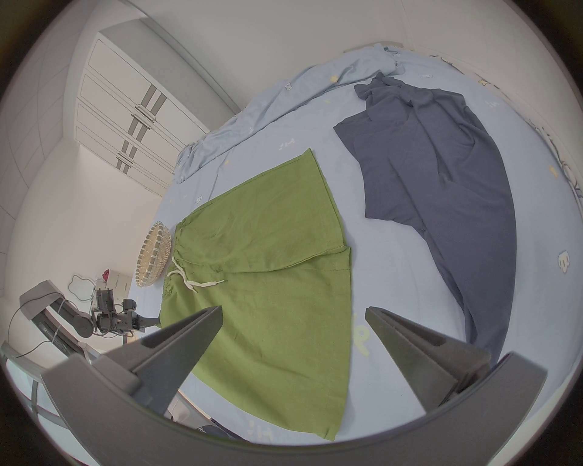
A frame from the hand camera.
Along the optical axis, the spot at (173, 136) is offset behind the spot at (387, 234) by 88.2cm.
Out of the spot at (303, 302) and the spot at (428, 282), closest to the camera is the spot at (428, 282).
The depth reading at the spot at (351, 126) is 30.4cm.
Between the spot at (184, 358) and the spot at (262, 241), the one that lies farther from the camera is the spot at (262, 241).
